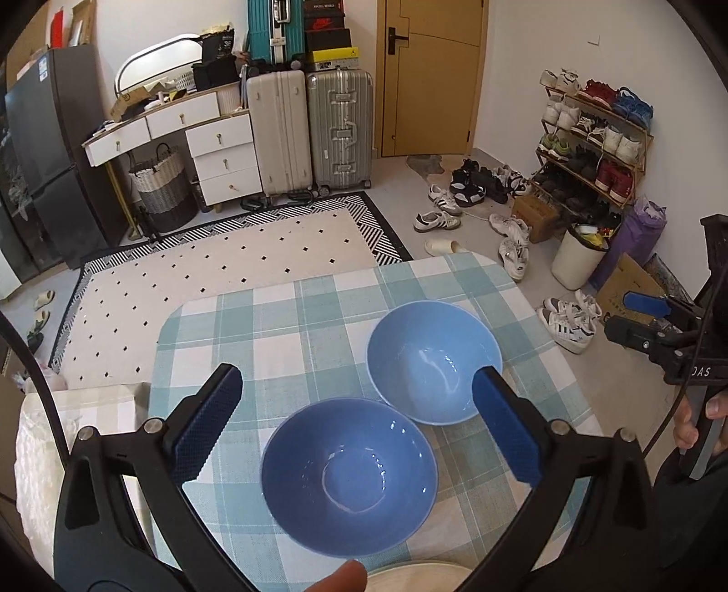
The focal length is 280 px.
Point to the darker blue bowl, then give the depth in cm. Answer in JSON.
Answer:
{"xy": [350, 476], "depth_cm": 34.5}

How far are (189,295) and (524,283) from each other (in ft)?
6.11

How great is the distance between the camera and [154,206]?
5.139 feet

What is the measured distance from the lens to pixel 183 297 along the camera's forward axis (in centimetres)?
130.4

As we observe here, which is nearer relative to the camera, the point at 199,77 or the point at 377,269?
the point at 377,269

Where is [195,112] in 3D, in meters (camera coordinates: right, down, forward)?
(-0.980, -1.050, 1.239)

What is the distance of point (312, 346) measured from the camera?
20.65 inches

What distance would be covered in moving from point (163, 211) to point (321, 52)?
154.9cm

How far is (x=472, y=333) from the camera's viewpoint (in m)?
0.46

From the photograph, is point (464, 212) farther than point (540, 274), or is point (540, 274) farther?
point (464, 212)

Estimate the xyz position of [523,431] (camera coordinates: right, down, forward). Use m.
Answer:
(0.053, 0.047, 0.069)

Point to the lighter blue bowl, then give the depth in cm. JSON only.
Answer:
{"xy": [432, 359], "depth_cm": 49.2}

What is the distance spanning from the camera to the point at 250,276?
140.8cm

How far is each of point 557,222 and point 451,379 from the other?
1.82 m

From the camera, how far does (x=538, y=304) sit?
1.27 m

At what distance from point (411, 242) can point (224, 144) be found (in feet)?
4.37

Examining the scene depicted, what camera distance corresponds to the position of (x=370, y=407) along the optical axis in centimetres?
33.8

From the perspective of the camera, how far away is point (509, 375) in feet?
1.56

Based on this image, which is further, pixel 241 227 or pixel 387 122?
pixel 387 122
